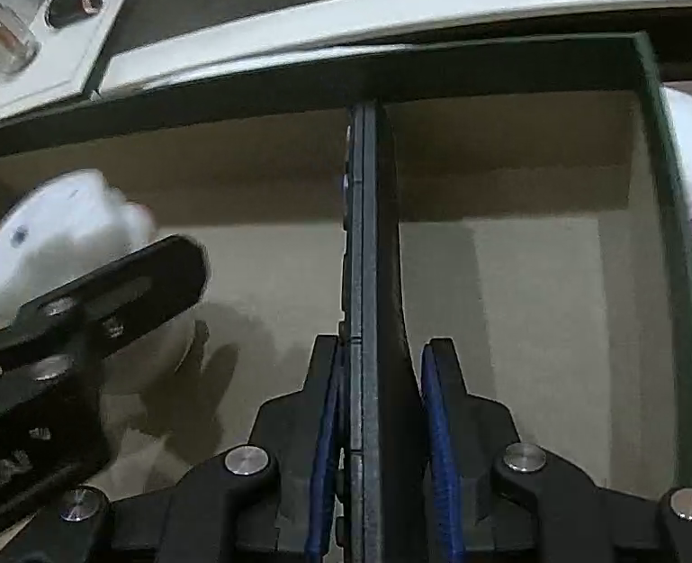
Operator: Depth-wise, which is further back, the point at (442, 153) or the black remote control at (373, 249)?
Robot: point at (442, 153)
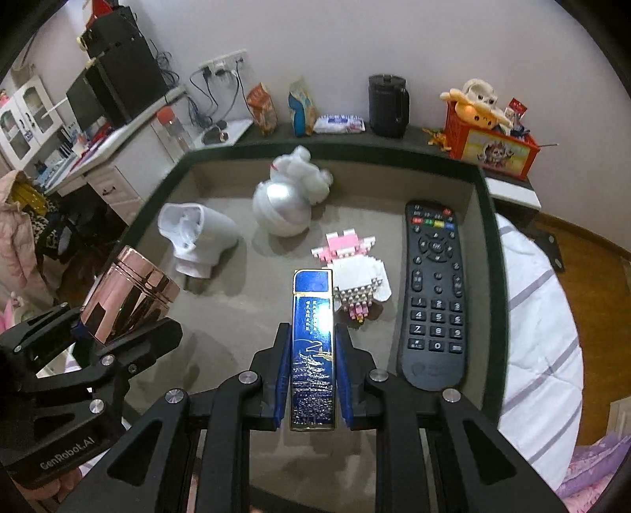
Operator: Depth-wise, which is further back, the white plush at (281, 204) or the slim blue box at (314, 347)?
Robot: white plush
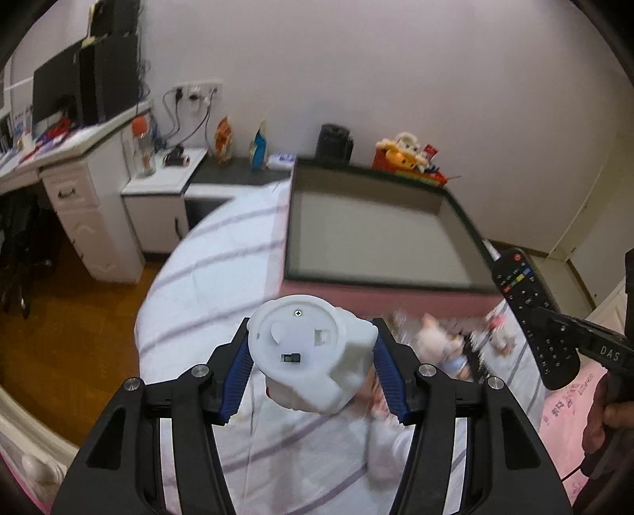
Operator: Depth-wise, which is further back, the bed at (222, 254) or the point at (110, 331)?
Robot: point at (110, 331)
